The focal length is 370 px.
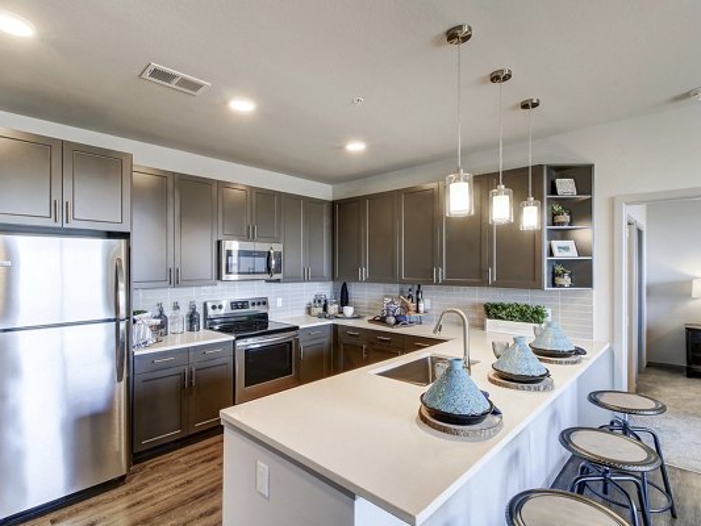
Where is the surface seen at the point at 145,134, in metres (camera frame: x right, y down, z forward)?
(-1.71, -1.07, 3.07)

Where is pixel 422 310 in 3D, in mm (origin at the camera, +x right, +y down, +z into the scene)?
(779, 521, 4089)

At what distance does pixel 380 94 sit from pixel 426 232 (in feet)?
5.54

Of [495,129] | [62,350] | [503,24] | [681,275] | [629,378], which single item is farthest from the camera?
[681,275]

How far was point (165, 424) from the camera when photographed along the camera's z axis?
2871mm

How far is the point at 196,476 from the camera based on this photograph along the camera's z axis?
2.64 metres

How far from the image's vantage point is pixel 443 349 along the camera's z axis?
2729 mm

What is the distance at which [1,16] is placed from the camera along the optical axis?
1.59m

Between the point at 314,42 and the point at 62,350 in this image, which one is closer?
the point at 314,42

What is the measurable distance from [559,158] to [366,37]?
88.0 inches

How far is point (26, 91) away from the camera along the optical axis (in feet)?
7.46

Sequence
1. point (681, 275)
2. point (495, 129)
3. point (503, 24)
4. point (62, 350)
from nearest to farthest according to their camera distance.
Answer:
point (503, 24)
point (62, 350)
point (495, 129)
point (681, 275)

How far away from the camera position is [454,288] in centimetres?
394

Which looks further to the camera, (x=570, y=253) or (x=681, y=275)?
(x=681, y=275)

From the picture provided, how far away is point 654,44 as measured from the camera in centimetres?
190

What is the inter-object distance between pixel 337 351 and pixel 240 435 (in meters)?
2.71

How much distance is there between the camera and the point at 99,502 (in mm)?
2327

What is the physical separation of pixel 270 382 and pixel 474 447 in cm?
263

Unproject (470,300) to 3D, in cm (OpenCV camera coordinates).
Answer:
(121, 38, 383)

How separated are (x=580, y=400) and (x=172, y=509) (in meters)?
3.10

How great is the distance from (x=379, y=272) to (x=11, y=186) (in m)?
3.13

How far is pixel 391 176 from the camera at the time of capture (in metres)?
4.42
